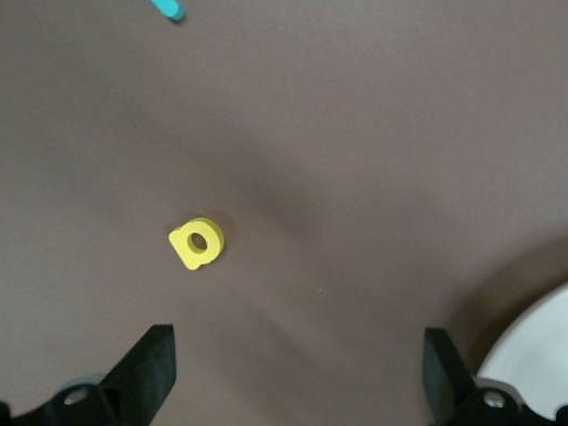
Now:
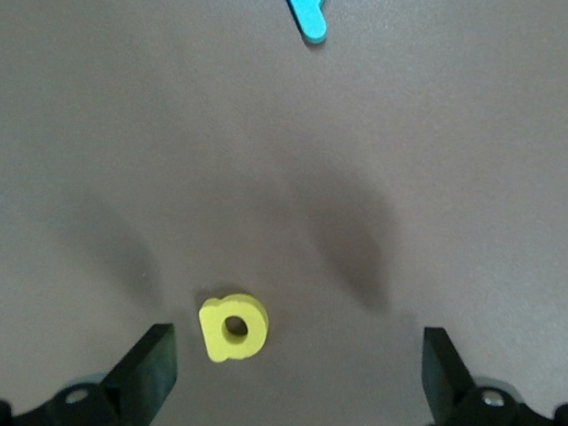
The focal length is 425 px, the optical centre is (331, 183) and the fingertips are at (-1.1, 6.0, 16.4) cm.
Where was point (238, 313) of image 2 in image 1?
[195, 230]
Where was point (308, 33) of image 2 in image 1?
[166, 14]
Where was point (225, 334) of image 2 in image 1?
[192, 247]
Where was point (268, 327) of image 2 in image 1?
[221, 237]
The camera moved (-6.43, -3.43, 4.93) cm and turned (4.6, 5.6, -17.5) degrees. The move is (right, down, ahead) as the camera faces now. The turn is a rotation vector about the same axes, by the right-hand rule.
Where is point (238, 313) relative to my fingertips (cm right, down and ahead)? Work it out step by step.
Same point in image 1: (195, 230)
Lens distortion: small
Without the rotation = (195, 230) rotated by (-4.6, -5.6, 17.5) degrees = (133, 215)
Disparity in x = 133 - 238 = -105 px
Pixels from centre = 133 - 331 = -198 px
Depth = (focal length * move right - pixels from centre * move ahead) / disparity = (425 * (-6.43) - (-198) * 4.93) / (-105) = (-2732.75 - (-976.14)) / (-105) = -1756.61 / (-105) = 16.7 cm
Right of the camera = (x - centre x) * depth / focal length = (238 - 331) * 16.7 / 425 = -3.7 cm
Down from the camera = (y - centre y) * depth / focal length = (313 - 183) * 16.7 / 425 = 5.1 cm
From the fingertips = (right, down, depth) - fingertips = (-3.7, 5.1, 16.7) - (-1.1, 6.0, 16.4) = (-2.6, -0.9, 0.3) cm
Between the fingers? maybe
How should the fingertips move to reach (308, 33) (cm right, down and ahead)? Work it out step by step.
Same point in image 1: (166, 14)
Lens distortion: small
Without the rotation = (166, 14) rotated by (-4.6, -5.6, 17.5) degrees = (178, -1)
Disparity in x = 178 - 308 = -130 px
Pixels from centre = 178 - 331 = -153 px
Depth = (focal length * move right - pixels from centre * move ahead) / disparity = (425 * (-6.43) - (-153) * 4.93) / (-130) = (-2732.75 - (-754.29)) / (-130) = -1978.46 / (-130) = 15.2 cm
Right of the camera = (x - centre x) * depth / focal length = (308 - 331) * 15.2 / 425 = -0.8 cm
Down from the camera = (y - centre y) * depth / focal length = (33 - 183) * 15.2 / 425 = -5.4 cm
From the fingertips = (right, down, depth) - fingertips = (-0.8, -5.4, 15.2) - (-1.1, 6.0, 16.4) = (0.3, -11.4, -1.2) cm
Between the fingers? no
